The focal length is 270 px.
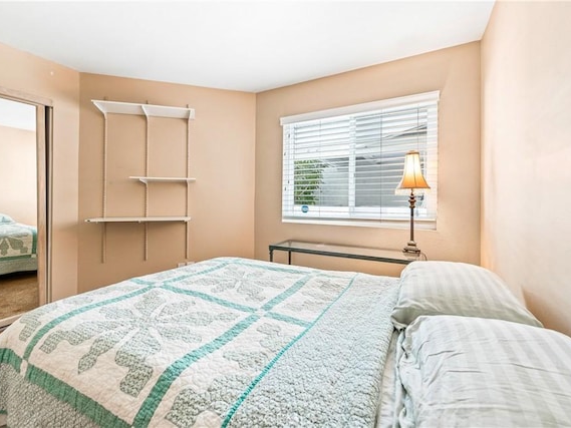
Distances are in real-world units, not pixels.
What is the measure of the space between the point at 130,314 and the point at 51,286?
226 cm

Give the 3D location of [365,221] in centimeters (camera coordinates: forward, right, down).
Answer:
(270, 77, 7)

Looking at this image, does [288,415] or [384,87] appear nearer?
[288,415]

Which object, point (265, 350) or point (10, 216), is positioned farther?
point (10, 216)

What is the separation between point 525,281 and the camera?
1.26 metres

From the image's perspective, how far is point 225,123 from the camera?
3.16 metres

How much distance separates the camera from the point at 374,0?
1778 mm

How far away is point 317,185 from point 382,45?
53.1 inches

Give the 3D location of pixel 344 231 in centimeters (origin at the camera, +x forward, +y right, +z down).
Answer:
(274, 58, 17)

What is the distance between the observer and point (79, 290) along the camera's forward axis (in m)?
2.80

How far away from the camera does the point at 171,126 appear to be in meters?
2.97

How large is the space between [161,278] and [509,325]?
1554 millimetres

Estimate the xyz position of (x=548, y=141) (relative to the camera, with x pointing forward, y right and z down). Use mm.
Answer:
(1054, 971, -267)

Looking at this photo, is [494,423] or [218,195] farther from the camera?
[218,195]

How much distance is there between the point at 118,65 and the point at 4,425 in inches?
111

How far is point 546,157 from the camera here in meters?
1.07

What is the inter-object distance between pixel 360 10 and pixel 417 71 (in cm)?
85

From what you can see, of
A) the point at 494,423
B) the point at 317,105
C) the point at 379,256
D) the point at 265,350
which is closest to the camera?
the point at 494,423

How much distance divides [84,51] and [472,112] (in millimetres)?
3310

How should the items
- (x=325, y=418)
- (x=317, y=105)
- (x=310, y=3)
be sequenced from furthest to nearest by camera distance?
1. (x=317, y=105)
2. (x=310, y=3)
3. (x=325, y=418)

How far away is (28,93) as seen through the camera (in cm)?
237

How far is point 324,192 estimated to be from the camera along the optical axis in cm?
292

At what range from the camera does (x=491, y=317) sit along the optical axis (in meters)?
0.95
